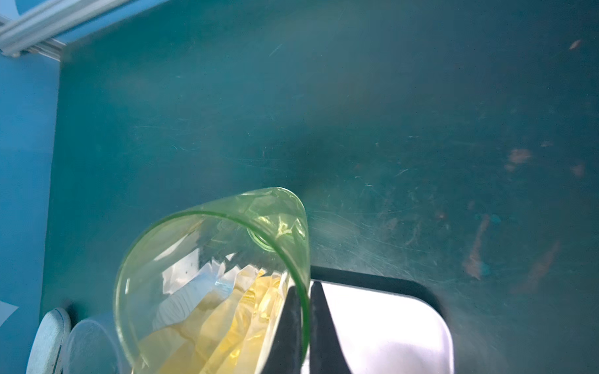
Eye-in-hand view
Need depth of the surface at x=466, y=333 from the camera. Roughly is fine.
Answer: 22 cm
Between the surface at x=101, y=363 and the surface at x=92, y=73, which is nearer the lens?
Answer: the surface at x=101, y=363
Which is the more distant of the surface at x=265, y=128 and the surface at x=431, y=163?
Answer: the surface at x=265, y=128
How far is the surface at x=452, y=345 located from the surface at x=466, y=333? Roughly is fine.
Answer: 2 cm
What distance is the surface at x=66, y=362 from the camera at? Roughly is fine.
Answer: 22 cm
